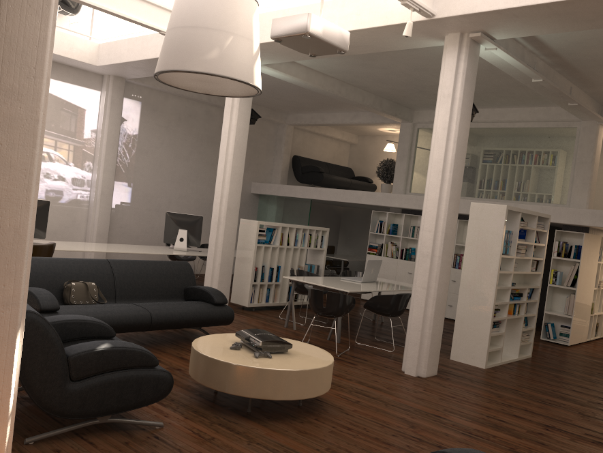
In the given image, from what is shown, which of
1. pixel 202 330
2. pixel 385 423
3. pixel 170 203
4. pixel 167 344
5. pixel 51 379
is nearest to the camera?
pixel 51 379

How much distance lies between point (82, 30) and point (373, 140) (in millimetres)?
11107

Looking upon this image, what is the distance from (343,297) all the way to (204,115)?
388 inches

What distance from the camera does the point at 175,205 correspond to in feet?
56.5

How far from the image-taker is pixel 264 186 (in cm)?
1897

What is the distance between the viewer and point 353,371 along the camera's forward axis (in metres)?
8.66

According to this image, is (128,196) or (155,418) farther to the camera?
(128,196)

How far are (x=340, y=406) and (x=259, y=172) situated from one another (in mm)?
13311

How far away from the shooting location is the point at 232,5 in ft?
23.9

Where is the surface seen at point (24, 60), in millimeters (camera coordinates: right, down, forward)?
(-1889, -1130, 4121)

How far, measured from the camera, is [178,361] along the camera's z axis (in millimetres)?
8011

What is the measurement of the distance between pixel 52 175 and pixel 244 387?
1038 cm

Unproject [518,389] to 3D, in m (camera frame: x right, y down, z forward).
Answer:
(3.18, 2.38, 8.83)

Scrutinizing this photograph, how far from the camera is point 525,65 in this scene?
9729 millimetres

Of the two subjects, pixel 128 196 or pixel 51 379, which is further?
pixel 128 196

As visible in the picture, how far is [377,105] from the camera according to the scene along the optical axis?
15.3 meters

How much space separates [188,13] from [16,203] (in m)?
3.93

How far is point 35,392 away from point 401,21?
21.8 feet

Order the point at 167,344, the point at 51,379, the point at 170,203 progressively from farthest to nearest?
1. the point at 170,203
2. the point at 167,344
3. the point at 51,379

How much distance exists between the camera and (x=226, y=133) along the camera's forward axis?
39.1 feet

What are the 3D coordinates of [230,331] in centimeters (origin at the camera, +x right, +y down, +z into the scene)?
(-122, 181, 1034)

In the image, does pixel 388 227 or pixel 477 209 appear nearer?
pixel 477 209

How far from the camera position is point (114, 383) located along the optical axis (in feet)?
17.1
